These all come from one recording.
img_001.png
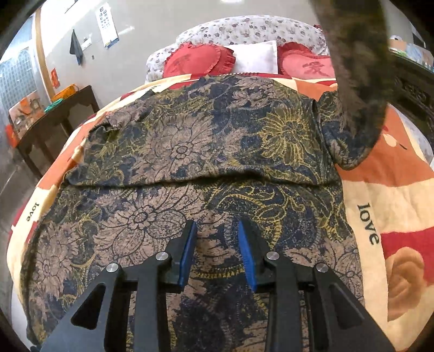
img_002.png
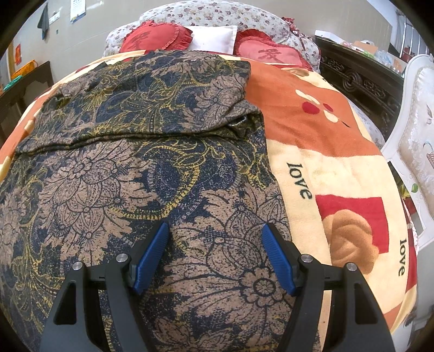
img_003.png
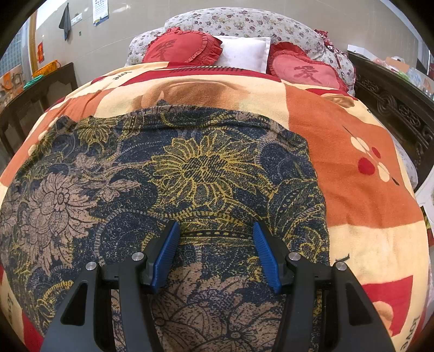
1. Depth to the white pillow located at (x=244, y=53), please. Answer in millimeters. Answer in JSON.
{"estimate_mm": 549}
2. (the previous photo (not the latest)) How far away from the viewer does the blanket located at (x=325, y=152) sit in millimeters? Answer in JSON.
{"estimate_mm": 225}
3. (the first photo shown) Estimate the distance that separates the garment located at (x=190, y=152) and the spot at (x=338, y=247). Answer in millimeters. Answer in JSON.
{"estimate_mm": 188}
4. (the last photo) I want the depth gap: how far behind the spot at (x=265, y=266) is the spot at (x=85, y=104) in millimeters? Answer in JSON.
{"estimate_mm": 149}
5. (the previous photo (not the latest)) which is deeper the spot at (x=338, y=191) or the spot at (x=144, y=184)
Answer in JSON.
{"estimate": "spot at (x=338, y=191)"}
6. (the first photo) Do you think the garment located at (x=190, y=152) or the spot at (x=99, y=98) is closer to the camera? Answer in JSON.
{"estimate": "garment located at (x=190, y=152)"}
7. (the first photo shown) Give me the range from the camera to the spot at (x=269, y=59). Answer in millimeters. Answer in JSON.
{"estimate_mm": 610}
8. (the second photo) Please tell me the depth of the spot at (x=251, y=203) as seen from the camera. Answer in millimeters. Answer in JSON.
{"estimate_mm": 127}
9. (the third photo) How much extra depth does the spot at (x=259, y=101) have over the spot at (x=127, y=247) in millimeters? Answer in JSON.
{"estimate_mm": 94}
